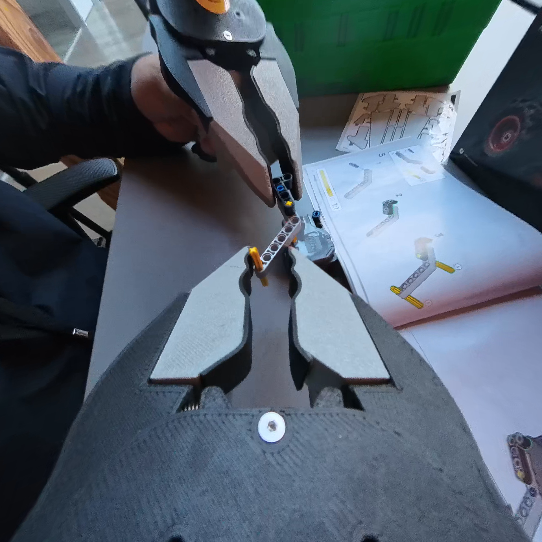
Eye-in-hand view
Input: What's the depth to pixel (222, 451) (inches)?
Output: 1.8 in.
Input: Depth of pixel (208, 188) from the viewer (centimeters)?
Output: 26.1 cm or so.
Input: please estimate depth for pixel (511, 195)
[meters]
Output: That's 0.183 m.
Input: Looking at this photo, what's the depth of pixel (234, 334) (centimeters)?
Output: Pixel (234, 334) sits about 7.6 cm away.
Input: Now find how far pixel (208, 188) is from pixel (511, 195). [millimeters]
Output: The distance is about 278 mm.
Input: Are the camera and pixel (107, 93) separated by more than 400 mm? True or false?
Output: false
